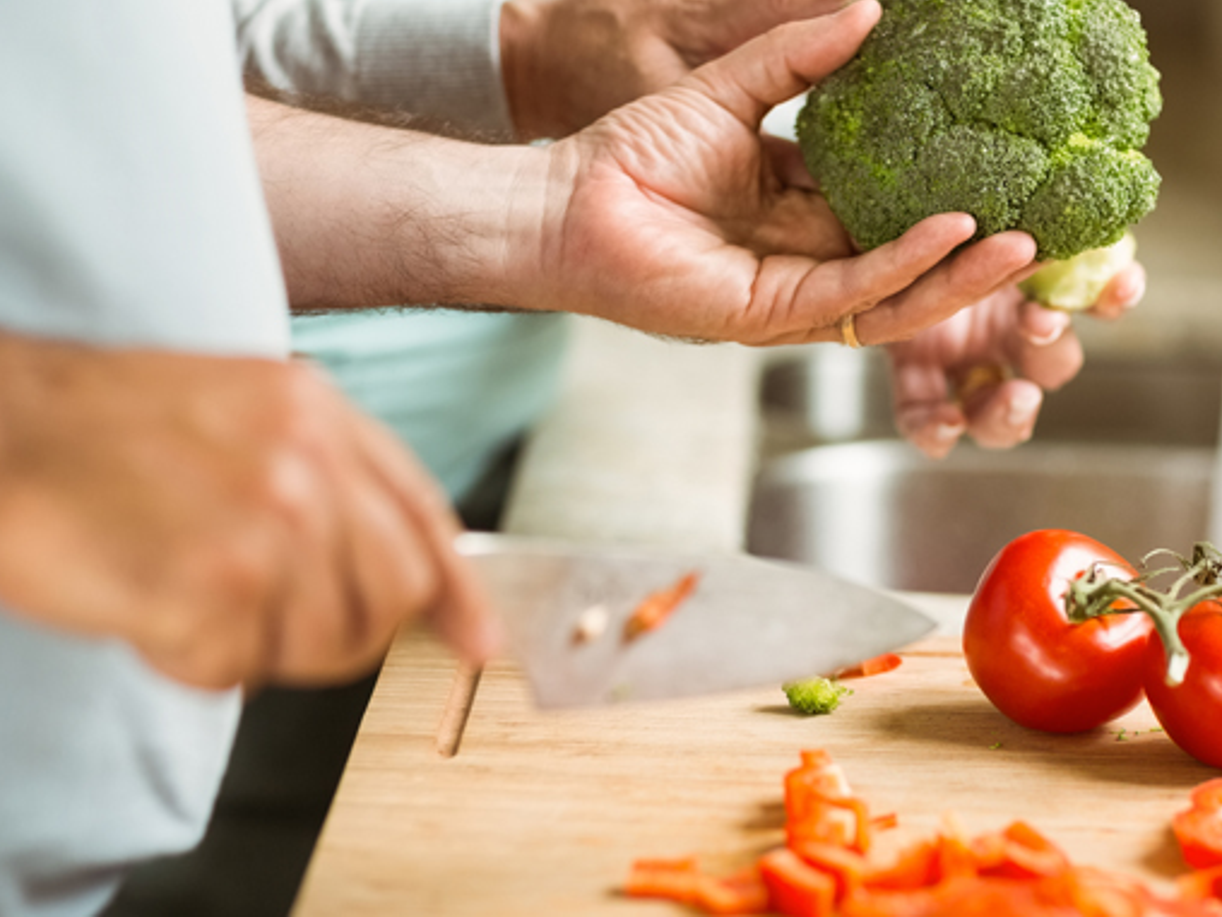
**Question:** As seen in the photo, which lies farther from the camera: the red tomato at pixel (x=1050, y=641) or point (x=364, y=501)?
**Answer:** The red tomato at pixel (x=1050, y=641).

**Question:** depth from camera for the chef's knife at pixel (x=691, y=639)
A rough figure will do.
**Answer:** 80 centimeters.

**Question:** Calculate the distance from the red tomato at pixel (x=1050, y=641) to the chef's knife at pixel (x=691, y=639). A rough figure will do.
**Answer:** 17 centimeters.

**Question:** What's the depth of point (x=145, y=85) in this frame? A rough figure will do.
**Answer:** 75 centimeters.

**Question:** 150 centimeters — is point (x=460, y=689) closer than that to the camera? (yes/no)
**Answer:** Yes.

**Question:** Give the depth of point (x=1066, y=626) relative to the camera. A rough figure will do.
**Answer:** 90 centimeters.

